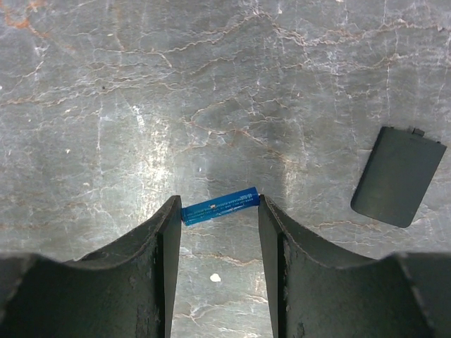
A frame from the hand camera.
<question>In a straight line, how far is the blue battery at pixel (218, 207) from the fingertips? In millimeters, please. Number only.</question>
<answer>5</answer>
